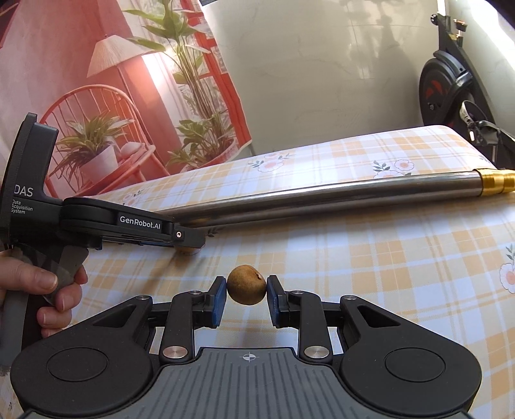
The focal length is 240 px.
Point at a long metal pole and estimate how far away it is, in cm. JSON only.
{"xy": [438, 187], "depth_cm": 17.4}
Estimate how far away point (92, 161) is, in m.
0.659
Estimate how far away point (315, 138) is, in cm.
123.6
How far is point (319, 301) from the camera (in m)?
0.088
